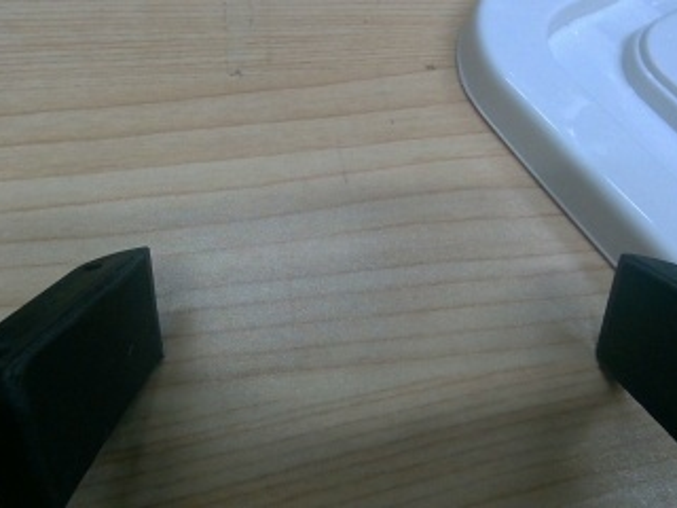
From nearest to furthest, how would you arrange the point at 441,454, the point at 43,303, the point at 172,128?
the point at 43,303 → the point at 441,454 → the point at 172,128

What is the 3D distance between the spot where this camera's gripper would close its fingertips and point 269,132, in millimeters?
50

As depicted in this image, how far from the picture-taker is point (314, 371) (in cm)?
9.7

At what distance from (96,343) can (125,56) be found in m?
0.10

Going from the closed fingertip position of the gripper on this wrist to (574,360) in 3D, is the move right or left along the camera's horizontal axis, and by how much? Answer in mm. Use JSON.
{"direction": "right", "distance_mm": 42}

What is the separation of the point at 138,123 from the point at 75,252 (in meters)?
0.04

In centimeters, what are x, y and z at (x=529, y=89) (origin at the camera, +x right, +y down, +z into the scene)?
(4.8, -4.1, 11.6)

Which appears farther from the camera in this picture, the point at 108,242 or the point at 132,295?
the point at 108,242

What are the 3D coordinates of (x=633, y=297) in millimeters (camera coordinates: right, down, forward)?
(49, 7, 76)

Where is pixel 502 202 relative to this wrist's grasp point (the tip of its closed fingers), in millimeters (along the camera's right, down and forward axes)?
(32, -20, 1)

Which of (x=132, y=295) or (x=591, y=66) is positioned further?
(x=591, y=66)

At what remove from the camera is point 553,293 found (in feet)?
0.34

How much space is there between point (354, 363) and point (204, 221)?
0.163 ft

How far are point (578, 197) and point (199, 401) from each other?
0.325ft

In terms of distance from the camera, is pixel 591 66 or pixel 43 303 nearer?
pixel 43 303

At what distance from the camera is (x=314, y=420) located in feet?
0.30

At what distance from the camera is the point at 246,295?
0.10m

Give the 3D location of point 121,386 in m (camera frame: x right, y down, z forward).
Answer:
(-0.036, 0.022, 0.075)

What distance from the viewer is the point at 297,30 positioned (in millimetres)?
139

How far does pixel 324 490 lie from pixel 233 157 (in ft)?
0.27

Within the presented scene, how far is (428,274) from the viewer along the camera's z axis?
10.6 cm

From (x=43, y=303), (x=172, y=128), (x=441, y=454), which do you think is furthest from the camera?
(x=172, y=128)

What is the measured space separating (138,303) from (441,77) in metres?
0.10

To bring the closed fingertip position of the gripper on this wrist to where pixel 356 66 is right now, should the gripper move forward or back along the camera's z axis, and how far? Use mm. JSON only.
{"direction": "forward", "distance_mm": 19}

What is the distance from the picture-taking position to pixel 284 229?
0.364ft

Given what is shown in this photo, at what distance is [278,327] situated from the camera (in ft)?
0.33

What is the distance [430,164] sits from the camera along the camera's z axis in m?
0.12
